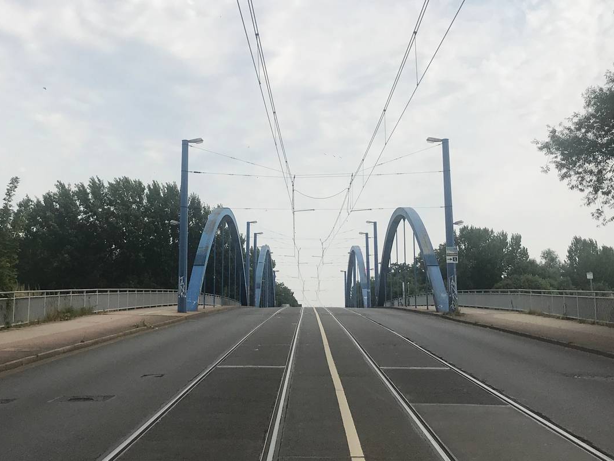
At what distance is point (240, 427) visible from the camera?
6672mm

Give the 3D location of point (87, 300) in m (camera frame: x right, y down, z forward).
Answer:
(-9.90, 3.17, 26.54)

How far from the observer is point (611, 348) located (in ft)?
46.0

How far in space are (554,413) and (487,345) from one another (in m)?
8.50

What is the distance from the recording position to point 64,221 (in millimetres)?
63795

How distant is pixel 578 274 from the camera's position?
79.0m

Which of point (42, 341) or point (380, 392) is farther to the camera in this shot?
point (42, 341)

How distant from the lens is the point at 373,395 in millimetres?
8620

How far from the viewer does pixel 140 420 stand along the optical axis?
7.00m

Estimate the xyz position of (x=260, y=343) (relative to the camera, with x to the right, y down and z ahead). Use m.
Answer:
(-1.30, 3.13, 16.38)

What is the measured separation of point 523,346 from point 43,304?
55.9 feet

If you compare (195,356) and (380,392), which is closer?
(380,392)

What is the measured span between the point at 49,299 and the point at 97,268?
140 feet

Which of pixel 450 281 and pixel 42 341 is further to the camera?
pixel 450 281

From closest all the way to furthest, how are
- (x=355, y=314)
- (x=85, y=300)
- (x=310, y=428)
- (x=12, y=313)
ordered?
(x=310, y=428) → (x=12, y=313) → (x=85, y=300) → (x=355, y=314)

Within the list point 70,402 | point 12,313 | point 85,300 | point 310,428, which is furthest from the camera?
point 85,300

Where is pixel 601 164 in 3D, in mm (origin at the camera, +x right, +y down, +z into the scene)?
(11176, -2500, 22585)

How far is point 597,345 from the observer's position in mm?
14661

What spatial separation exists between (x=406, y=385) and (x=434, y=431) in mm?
3101

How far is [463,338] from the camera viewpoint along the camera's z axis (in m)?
18.1

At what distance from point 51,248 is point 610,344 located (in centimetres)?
5958

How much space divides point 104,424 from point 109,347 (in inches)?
356

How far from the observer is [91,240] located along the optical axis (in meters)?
64.5
